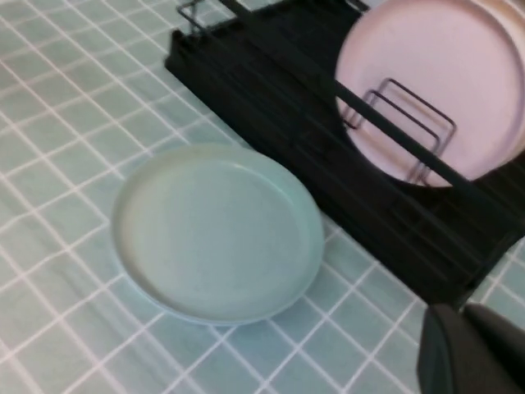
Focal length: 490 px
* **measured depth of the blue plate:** 45.9 cm
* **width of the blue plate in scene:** 18.7 cm
